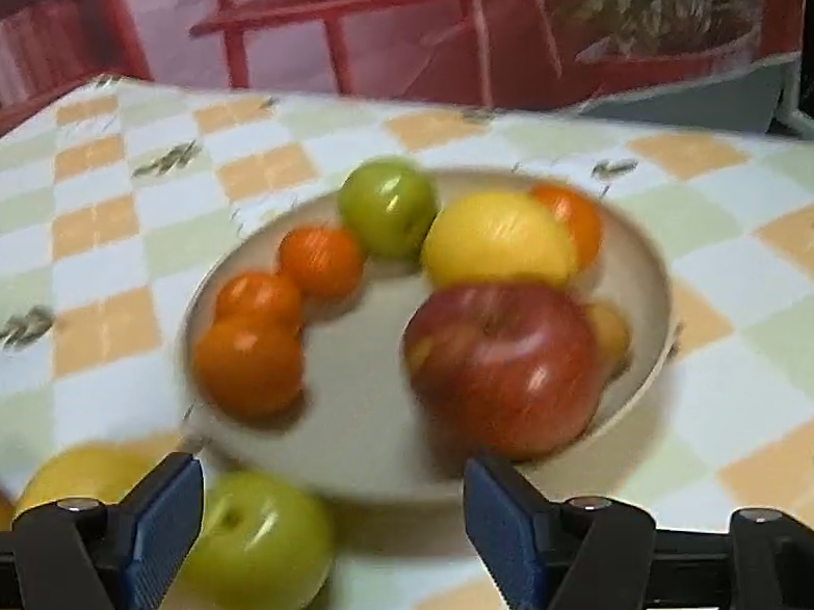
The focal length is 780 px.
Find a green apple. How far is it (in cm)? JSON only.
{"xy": [260, 560], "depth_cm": 20.8}
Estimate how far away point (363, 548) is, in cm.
24.6
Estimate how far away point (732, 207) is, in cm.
35.4
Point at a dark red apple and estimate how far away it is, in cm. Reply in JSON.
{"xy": [502, 363], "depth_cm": 22.2}
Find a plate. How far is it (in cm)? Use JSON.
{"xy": [359, 438], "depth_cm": 28.2}
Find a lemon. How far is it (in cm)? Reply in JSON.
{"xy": [486, 236], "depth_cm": 27.9}
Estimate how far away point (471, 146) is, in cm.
45.4
